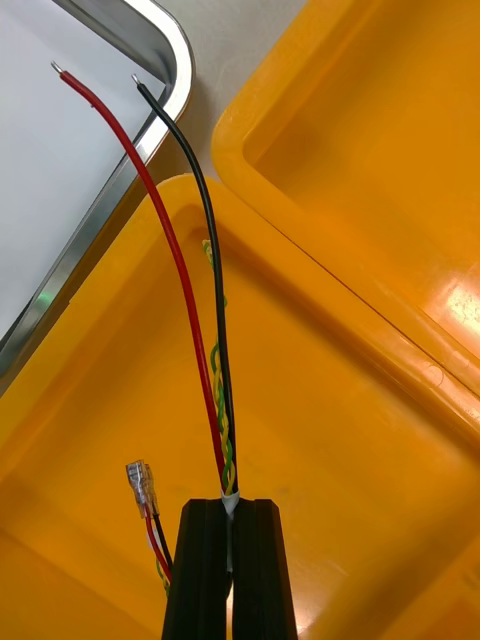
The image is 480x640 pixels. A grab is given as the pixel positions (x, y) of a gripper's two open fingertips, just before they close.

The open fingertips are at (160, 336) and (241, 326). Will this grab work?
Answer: Yes

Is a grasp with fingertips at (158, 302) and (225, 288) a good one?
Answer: Yes

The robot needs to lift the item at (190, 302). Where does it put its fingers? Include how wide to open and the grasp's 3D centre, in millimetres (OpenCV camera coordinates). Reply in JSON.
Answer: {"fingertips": [[173, 314], [215, 307]], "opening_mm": 26, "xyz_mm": [-23, -5, 246]}

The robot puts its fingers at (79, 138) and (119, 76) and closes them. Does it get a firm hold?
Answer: Yes

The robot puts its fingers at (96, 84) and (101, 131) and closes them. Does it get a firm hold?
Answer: No

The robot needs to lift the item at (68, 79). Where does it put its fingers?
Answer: [[83, 124], [114, 91]]

